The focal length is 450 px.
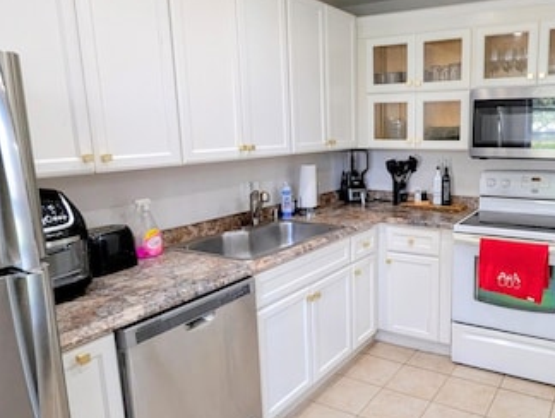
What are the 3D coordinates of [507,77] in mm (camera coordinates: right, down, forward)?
(1480, -841, 2607)

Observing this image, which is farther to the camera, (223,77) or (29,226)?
(223,77)

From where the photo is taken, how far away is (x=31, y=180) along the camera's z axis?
1161 mm

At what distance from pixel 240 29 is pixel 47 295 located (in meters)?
1.72

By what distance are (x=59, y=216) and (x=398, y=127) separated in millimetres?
2278

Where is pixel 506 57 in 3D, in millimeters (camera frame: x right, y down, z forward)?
(1474, -976, 2617)

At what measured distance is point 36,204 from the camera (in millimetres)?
1180

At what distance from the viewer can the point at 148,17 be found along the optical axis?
6.71 feet

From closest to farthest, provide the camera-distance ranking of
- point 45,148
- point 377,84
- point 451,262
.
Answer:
point 45,148, point 451,262, point 377,84

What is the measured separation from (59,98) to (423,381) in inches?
93.0

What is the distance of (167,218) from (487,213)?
1.99m

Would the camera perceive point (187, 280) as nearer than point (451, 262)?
Yes

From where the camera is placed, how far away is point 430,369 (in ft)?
8.99

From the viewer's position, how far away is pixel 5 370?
113cm

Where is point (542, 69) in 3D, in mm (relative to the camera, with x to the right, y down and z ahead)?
(1619, -856, 2445)

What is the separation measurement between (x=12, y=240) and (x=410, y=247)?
2.26 meters

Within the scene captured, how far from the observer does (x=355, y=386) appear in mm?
2666

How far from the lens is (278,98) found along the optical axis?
2684 mm

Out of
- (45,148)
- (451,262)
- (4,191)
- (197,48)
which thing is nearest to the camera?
(4,191)

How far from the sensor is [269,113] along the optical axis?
2641 millimetres

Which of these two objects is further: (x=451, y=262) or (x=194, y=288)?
(x=451, y=262)

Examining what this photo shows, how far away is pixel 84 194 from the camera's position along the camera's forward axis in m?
2.24

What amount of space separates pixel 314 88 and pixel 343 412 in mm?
1982
